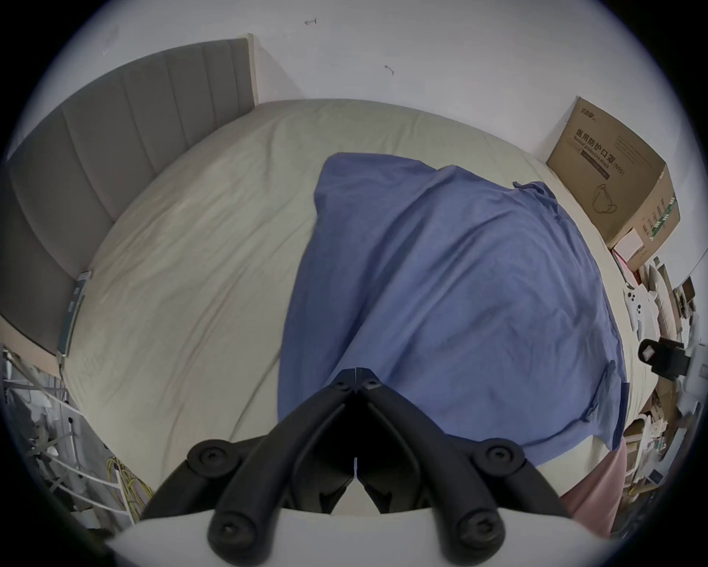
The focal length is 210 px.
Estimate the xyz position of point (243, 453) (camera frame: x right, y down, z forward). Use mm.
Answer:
(-36, 55, 47)

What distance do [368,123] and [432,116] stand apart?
39.7 centimetres

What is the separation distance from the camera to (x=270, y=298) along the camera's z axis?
0.19 metres

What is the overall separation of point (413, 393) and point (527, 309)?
18.2 cm

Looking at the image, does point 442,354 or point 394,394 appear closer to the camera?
point 394,394

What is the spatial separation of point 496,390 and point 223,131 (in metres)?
0.84

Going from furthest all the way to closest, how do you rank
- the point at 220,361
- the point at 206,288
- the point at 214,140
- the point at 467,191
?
the point at 214,140 → the point at 467,191 → the point at 206,288 → the point at 220,361

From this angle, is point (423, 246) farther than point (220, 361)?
Yes

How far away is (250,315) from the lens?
175 millimetres

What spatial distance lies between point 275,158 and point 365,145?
182mm

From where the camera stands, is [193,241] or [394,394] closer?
[394,394]

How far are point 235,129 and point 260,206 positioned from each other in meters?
0.47

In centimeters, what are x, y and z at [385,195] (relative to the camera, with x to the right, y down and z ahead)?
(4.4, -12.3, 27.3)

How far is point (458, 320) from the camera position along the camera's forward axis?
0.617ft

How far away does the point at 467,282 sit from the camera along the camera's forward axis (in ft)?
0.69

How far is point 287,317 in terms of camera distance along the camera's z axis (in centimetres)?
17.7

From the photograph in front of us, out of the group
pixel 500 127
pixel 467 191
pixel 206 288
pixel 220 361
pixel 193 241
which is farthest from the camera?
pixel 500 127

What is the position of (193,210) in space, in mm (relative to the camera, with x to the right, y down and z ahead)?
(-243, -111, 245)

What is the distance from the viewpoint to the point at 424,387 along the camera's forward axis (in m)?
0.15

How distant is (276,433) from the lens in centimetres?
5.6

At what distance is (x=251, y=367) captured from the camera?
5.98 inches

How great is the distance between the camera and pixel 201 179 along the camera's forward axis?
0.954ft

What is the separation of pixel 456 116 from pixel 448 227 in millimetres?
860
